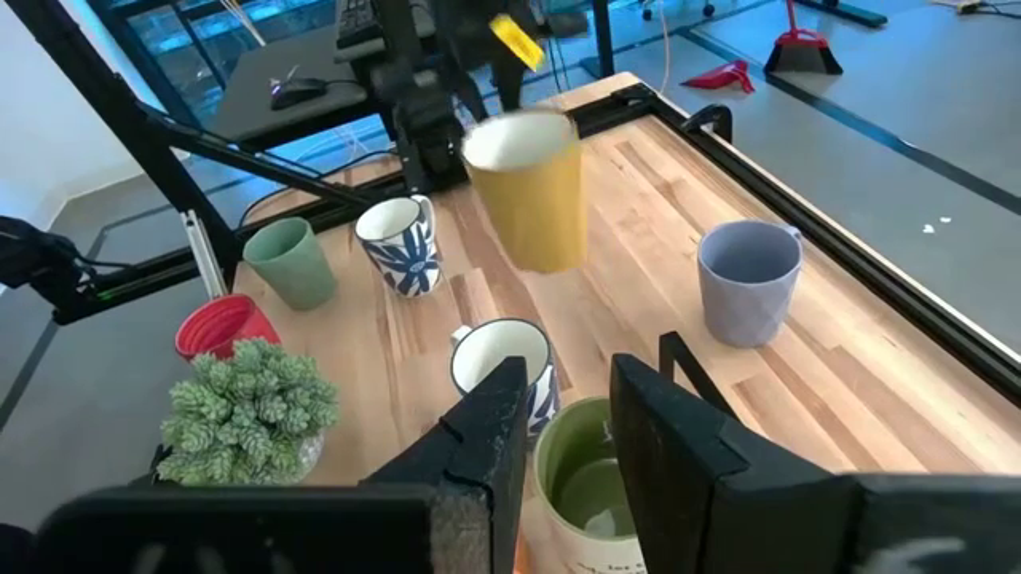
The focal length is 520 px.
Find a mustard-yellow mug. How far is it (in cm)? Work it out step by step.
Location: (519, 149)
Opposite edges: (513, 112), (542, 272)
Span in the image = √((542 − 513)² + (272 − 112)²) = 163 px
True span ≈ 14.1 cm
Distance = focal length × true span ÷ span in the image = 520 × 14.1 ÷ 163 = 45.0 cm
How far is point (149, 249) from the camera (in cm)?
269.3
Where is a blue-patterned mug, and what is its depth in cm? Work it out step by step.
Location: (394, 228)
Opposite edges: (392, 199), (403, 294)
Span in the image = √((403 − 392)² + (294 − 199)²) = 96 px
True span ≈ 12.0 cm
Distance = focal length × true span ÷ span in the image = 520 × 12.0 ÷ 96 = 65.0 cm
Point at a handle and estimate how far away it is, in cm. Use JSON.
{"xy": [423, 200], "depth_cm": 64.7}
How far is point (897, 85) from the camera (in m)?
2.369
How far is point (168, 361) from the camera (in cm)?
203.9
